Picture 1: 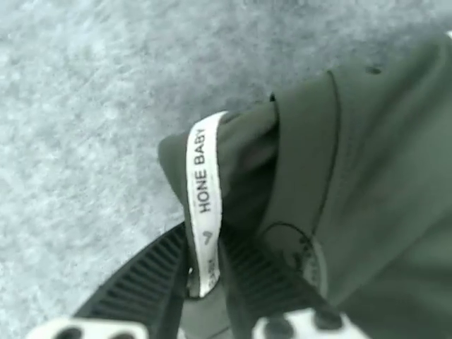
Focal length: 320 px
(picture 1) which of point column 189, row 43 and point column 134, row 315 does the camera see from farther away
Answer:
point column 189, row 43
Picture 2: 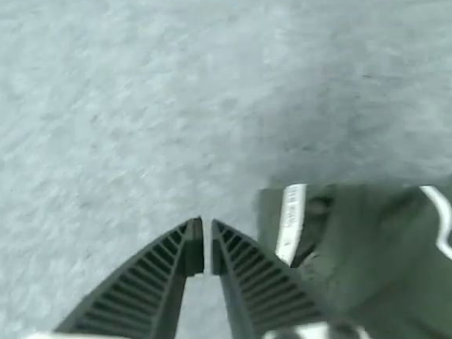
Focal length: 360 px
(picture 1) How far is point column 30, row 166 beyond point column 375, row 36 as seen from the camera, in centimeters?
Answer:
2.1 centimeters
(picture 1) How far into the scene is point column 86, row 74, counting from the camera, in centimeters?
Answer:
13.2 centimeters
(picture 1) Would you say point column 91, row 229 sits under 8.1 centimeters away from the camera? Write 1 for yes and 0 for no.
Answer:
0
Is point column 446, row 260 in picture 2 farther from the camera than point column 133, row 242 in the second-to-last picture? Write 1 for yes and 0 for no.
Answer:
1
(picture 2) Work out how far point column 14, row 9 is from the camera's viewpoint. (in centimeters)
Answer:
29.6 centimeters
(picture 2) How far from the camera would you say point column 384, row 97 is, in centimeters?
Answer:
25.3 centimeters
